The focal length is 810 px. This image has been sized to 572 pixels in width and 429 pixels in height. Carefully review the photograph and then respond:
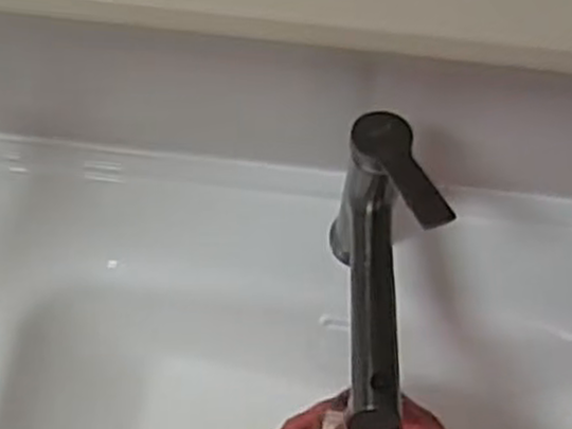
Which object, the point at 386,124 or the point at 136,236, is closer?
the point at 386,124

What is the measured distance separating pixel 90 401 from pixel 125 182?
20.6 centimetres

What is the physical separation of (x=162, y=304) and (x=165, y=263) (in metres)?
0.040

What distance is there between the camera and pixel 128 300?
0.764 m

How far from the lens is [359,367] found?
512mm

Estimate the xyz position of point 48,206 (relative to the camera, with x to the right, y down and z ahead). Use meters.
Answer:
(-0.224, -0.008, 0.752)

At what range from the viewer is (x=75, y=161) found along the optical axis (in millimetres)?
759

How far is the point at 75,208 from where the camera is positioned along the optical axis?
75.8 centimetres

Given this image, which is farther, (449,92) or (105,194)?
(105,194)

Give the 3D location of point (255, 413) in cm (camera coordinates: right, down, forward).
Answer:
(-2.9, 18.9, 76.8)

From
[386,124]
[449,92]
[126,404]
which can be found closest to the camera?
[386,124]

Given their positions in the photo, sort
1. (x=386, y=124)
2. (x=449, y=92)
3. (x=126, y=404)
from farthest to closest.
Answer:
(x=126, y=404) > (x=449, y=92) > (x=386, y=124)

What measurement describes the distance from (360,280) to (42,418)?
0.313m

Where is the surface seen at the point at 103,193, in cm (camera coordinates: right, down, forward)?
(-17.4, -2.0, 76.3)

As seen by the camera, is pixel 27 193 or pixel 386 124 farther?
pixel 27 193

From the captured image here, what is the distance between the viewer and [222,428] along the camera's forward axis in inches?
29.93

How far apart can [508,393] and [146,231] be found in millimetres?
365

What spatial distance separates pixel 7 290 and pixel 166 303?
14.7cm

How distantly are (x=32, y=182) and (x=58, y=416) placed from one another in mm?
216

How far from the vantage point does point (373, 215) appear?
1.935 ft

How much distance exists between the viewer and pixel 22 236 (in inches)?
29.21

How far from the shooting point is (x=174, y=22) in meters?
0.434

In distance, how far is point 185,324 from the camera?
77.4cm
